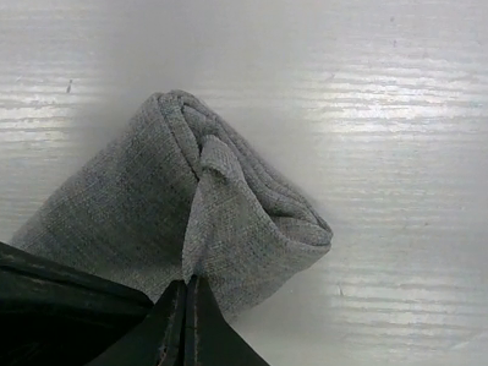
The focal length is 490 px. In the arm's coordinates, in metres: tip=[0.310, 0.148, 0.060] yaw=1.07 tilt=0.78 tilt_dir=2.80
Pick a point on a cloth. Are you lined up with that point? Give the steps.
Cloth: at (177, 201)
Where the gripper would land if lowered vertically: (206, 270)
Gap right in the picture ≈ -0.007 m
Gap up in the picture ≈ 0.027 m
Picture right, in the arm's axes = (cos(yaw), sin(yaw)) = (cos(1.07), sin(1.07)) = (0.480, 0.877)
Picture up, in the arm's axes = (-sin(yaw), cos(yaw)) = (-0.877, 0.480)
Move = gap right × picture right + gap up × picture up = -0.007 × (0.480, 0.877) + 0.027 × (-0.877, 0.480) = (-0.027, 0.007) m
Target = tip + move = (0.310, 0.148) + (-0.027, 0.007) = (0.283, 0.155) m
Length of the move = √((-0.027)² + 0.007²) = 0.028 m
Lined up (within 0.02 m)? 0.028 ≥ 0.02, so no
